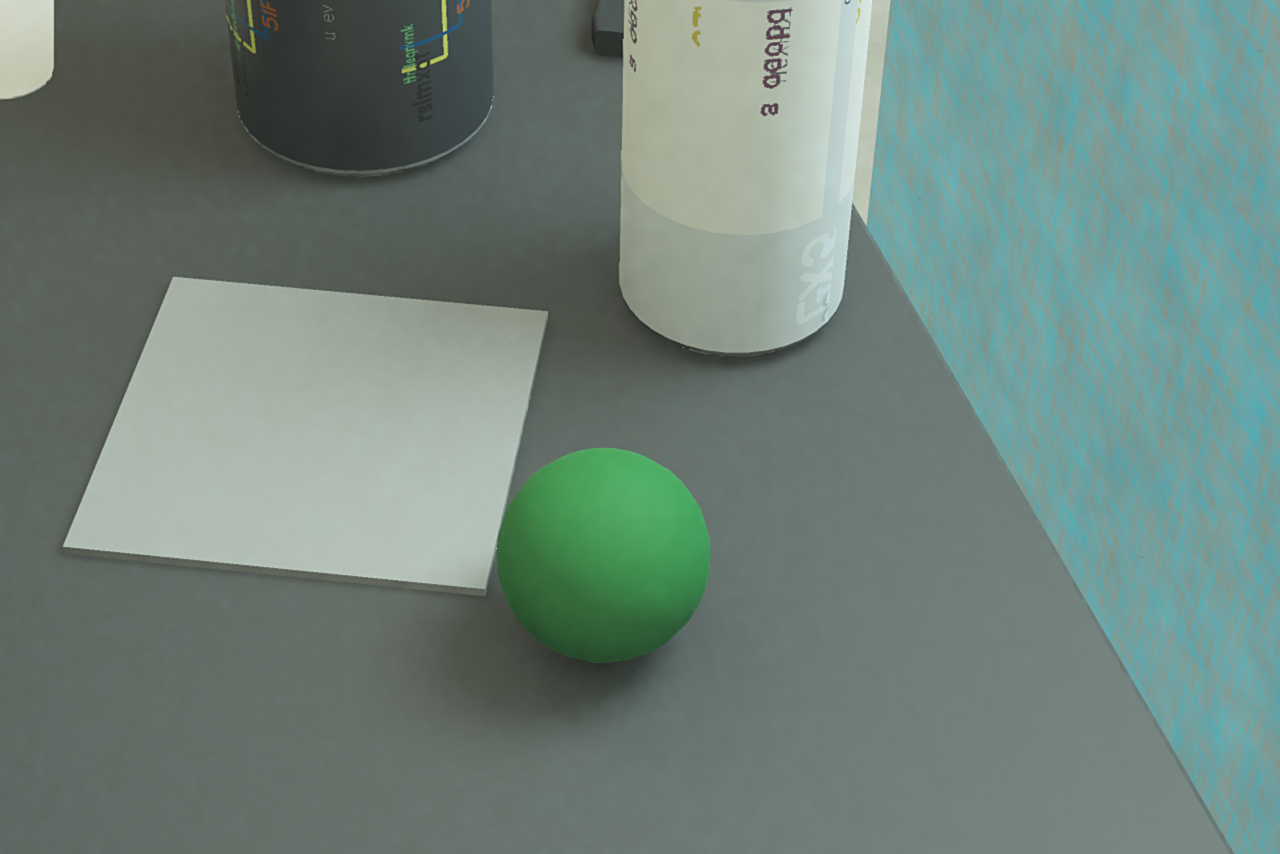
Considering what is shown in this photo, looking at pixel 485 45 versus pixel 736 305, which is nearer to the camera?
pixel 736 305

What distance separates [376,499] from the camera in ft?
1.71

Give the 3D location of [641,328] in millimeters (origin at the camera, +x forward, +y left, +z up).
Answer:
(567, 0, 23)

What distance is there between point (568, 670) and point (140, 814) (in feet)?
0.29

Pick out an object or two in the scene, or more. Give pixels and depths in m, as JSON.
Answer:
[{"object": "tile", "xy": [316, 437], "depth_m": 0.535}]

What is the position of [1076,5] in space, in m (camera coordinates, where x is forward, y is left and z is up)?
(1.286, -0.232, 0.224)

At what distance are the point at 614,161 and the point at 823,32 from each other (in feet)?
0.41

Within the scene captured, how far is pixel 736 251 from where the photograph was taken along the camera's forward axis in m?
0.53

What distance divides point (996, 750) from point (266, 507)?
0.534ft

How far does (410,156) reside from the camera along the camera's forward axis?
602mm

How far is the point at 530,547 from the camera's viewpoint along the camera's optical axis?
0.47 metres

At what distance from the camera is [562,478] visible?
1.546ft

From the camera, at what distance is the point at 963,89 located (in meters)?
1.46

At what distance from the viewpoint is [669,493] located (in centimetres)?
47.2

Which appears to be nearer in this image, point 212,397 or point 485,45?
point 212,397

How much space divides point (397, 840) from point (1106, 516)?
3.169ft

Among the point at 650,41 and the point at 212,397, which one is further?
the point at 212,397

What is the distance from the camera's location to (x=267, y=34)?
581mm
